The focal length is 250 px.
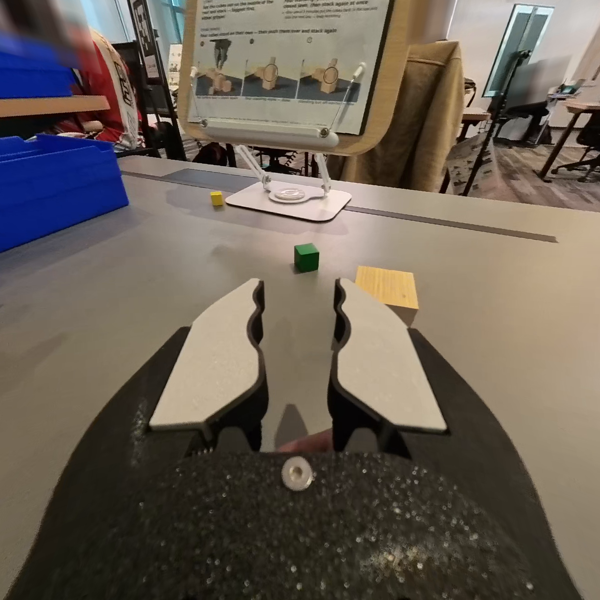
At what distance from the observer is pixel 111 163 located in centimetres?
43.0

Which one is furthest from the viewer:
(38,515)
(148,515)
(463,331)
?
(463,331)

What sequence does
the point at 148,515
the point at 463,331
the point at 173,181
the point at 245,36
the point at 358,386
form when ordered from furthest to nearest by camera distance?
the point at 173,181, the point at 245,36, the point at 463,331, the point at 358,386, the point at 148,515

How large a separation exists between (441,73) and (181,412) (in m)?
1.614

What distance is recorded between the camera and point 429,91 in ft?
3.863

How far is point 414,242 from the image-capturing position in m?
0.380

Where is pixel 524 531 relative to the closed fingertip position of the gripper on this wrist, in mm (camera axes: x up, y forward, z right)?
(-52, -98, 41)

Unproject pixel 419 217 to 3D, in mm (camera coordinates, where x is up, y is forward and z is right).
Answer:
(147, 451, 214)

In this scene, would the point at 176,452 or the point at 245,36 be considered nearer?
the point at 176,452

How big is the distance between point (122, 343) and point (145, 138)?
1.502 meters

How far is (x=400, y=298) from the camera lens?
0.203 meters

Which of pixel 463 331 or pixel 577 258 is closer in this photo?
pixel 463 331

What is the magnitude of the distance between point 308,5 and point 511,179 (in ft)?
13.395

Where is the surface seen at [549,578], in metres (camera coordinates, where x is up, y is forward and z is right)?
(-0.045, 0.041, 0.040)

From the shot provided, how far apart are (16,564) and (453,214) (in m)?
0.615

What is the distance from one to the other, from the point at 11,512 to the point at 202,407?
17.6 centimetres

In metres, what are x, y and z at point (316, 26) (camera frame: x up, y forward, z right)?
(0.357, 0.328, 0.021)

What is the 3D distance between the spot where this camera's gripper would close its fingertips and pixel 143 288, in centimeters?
23.1

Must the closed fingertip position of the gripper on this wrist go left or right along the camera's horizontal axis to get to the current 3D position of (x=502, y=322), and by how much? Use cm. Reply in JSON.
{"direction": "right", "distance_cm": 20.3}

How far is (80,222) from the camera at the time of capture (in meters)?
0.423

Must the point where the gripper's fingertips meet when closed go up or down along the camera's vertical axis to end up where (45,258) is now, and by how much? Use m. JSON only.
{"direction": "up", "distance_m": 0.045}

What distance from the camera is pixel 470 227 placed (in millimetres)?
424

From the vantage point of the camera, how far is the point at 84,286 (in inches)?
11.47

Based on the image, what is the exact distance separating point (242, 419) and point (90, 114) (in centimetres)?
115.0

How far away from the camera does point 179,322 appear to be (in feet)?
0.819

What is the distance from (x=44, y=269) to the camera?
31.7cm

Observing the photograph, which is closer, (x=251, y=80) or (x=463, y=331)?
(x=463, y=331)
